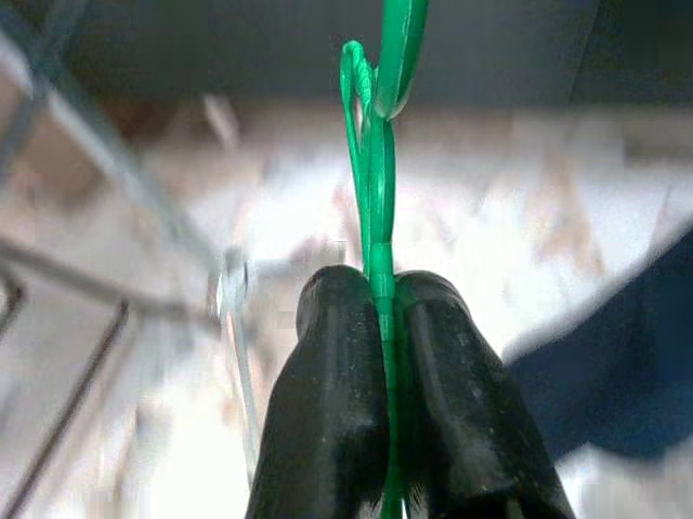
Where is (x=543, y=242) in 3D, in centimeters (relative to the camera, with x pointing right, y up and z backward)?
(36.1, 3.1, -81.8)

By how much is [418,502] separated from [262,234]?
0.910 m

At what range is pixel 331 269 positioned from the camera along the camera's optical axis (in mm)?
86

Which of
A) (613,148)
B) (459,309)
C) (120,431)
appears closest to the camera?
(459,309)

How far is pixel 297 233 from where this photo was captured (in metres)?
0.927

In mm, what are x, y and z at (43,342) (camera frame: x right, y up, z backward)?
(-615, -167, -873)

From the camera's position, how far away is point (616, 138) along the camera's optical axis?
908 millimetres

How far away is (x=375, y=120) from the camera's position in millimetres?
88

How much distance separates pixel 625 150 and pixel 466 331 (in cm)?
101.1

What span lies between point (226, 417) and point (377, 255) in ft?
2.345

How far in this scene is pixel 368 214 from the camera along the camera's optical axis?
9.6cm

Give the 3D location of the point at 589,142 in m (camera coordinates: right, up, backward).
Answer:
(0.503, 0.247, -0.914)

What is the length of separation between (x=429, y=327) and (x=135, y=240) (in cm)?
104.9

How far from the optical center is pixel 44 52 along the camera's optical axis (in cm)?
27.5

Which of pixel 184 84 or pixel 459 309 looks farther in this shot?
pixel 184 84

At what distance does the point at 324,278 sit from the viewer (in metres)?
0.084

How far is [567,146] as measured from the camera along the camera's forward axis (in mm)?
919

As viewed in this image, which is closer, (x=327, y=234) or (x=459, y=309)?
(x=459, y=309)

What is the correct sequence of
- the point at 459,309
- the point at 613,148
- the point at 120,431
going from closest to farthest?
1. the point at 459,309
2. the point at 120,431
3. the point at 613,148

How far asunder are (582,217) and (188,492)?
2.731ft

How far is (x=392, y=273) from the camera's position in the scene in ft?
0.298

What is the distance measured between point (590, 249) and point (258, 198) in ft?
2.278

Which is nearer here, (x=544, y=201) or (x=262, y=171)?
(x=544, y=201)
